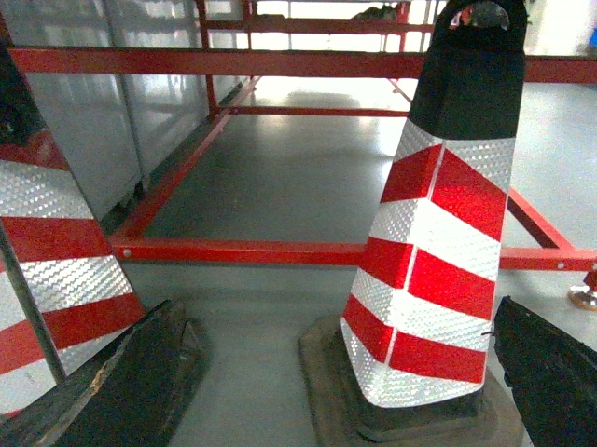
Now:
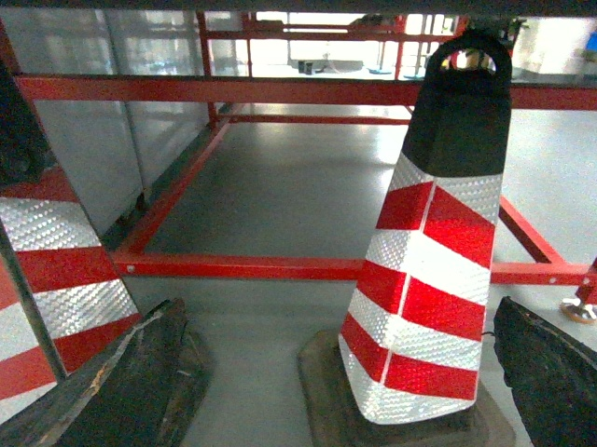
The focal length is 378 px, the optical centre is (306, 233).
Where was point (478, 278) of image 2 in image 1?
[488, 251]
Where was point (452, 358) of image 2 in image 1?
[460, 337]
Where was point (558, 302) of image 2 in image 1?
[565, 290]
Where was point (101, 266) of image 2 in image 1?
[93, 240]
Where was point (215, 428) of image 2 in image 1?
[212, 413]
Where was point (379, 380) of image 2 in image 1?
[383, 360]
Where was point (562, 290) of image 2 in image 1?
[569, 277]
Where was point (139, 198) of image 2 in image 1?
[137, 187]
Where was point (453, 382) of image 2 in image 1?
[461, 363]
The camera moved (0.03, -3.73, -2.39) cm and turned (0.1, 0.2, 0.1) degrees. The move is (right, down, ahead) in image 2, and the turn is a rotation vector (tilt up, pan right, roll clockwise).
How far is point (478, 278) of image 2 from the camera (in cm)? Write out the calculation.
Match in image 1: (488, 251)
Lens distortion: small
With the camera's turn undone = (488, 251) rotated by (-0.1, -0.2, -0.1) degrees = (486, 251)
Parallax in y = 251 − 278 = -27 px
Pixels from centre = 251 − 233 = 18 px
Depth = (focal length × move down − pixels from centre × move ahead) / parallax = (378 × (-3.73) − 18 × (-2.39)) / (-27) = (-1409.94 − (-43.02)) / (-27) = -1366.92 / (-27) = 50.6 cm
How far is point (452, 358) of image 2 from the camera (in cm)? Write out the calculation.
Match in image 1: (460, 337)
Lens distortion: small
With the camera's turn undone = (460, 337) rotated by (-0.1, -0.2, -0.1) degrees = (459, 337)
Parallax in y = 337 − 358 = -21 px
Pixels from centre = 337 − 233 = 104 px
Depth = (focal length × move down − pixels from centre × move ahead) / parallax = (378 × (-3.73) − 104 × (-2.39)) / (-21) = (-1409.94 − (-248.56)) / (-21) = -1161.38 / (-21) = 55.3 cm
